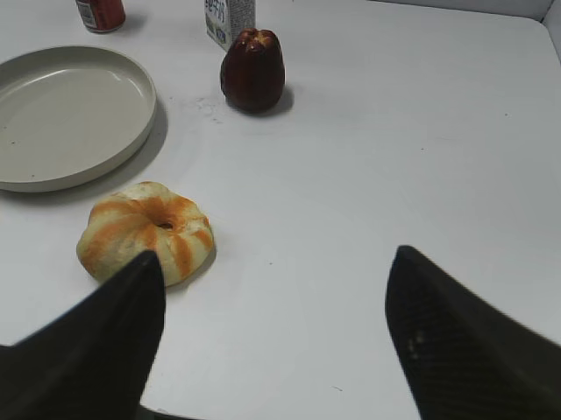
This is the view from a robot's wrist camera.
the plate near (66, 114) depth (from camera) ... 0.48 metres.
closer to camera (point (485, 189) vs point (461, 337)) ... Point (461, 337).
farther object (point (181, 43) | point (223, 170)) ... Point (181, 43).
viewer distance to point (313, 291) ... 0.35 metres.
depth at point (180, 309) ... 0.34 metres.
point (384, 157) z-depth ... 0.45 metres.
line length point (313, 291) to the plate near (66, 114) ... 0.34 metres.
